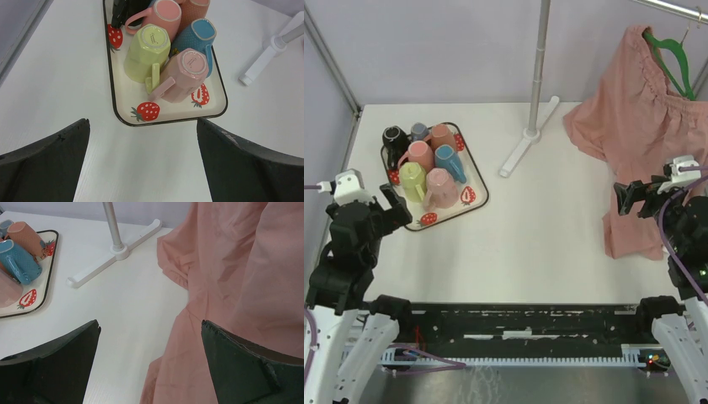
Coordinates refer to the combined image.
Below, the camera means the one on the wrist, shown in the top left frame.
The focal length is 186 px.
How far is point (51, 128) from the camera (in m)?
0.35
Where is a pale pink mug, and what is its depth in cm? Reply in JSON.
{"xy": [185, 73], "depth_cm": 31.8}
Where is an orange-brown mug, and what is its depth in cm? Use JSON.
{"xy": [194, 7], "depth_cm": 38.8}
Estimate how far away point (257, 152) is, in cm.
8.0
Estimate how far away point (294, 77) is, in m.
0.52
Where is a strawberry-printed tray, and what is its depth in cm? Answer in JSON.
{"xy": [174, 111], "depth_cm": 41.0}
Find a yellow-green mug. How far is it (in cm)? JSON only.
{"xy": [148, 52], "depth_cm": 31.8}
